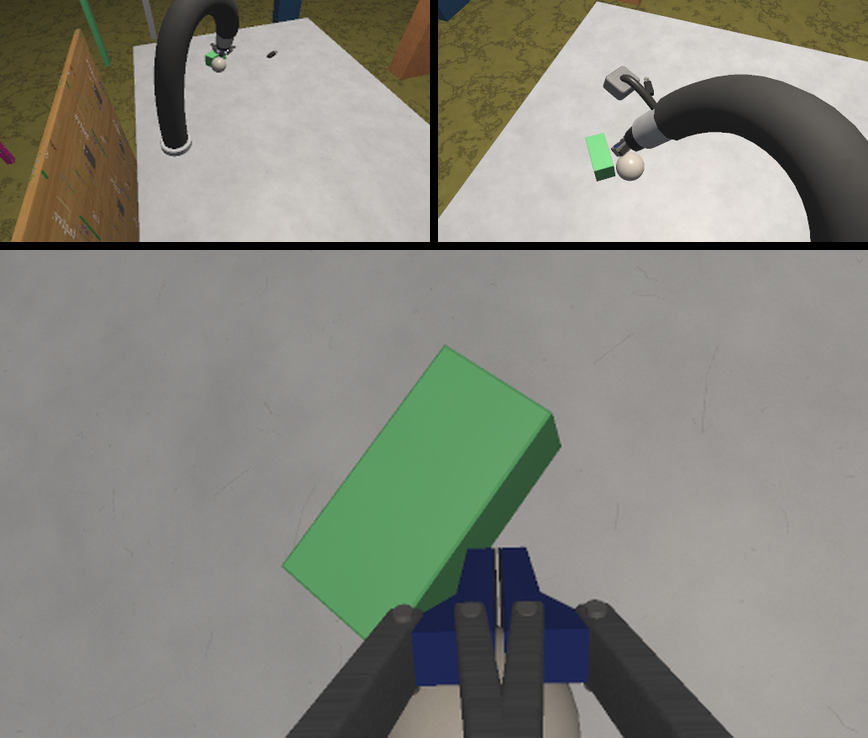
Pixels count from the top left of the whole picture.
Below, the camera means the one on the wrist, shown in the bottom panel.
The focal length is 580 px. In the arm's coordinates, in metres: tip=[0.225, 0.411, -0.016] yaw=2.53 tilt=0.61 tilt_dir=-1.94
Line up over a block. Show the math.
Block: pixel (425, 495)
Where the gripper would land, going straight down: (517, 573)
Error right in the image ≈ -0.020 m
Error up in the image ≈ 0.021 m
Image right, in the arm's axes = (cos(yaw), sin(yaw)) = (cos(2.53), sin(2.53)) = (-0.819, 0.574)
Image up, in the arm's axes = (-sin(yaw), cos(yaw)) = (-0.574, -0.819)
Move = error right · image right + error up · image up = -0.020 · (-0.819, 0.574) + 0.021 · (-0.574, -0.819) = (0.004, -0.029) m
New position = tip + move = (0.225, 0.411) + (0.004, -0.029) = (0.229, 0.382) m
Length of the move = √(0.004² + (-0.029)²) = 0.029 m
Lined up before the move (within 0.02 m)? 0.029 ≥ 0.02, so no
